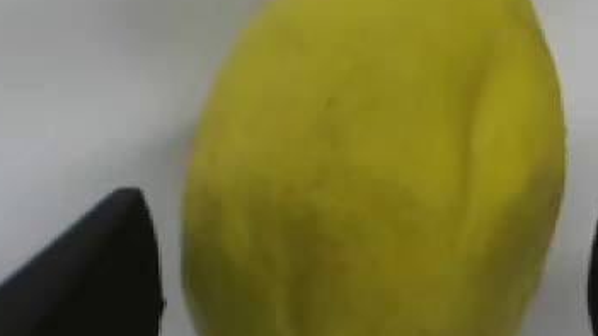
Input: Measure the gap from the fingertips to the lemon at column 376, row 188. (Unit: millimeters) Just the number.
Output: 19
